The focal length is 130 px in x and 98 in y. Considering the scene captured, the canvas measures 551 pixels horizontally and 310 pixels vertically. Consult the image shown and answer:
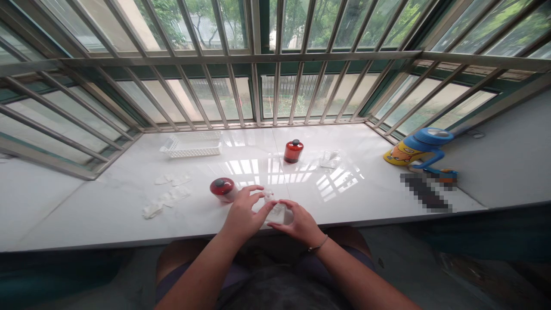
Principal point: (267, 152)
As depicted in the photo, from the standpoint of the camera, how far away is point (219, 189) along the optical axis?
1.283 ft

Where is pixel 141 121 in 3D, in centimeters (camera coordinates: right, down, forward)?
(-74.5, -24.5, 78.8)

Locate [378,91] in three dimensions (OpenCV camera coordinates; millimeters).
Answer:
(622, -456, 738)

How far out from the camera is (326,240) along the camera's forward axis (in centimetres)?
34.5

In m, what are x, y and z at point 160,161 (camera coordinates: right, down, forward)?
(-0.505, 0.055, 0.632)

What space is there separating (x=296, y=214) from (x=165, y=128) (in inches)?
36.50

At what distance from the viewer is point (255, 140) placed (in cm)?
105.1

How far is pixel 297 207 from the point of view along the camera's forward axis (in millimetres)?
370

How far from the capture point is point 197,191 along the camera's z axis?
0.502 metres

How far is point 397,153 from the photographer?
558 mm

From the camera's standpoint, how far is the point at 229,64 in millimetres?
532

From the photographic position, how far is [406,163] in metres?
0.569

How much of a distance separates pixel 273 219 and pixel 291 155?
1.033 ft

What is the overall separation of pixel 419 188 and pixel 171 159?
1.117 metres

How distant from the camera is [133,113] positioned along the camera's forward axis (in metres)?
0.725
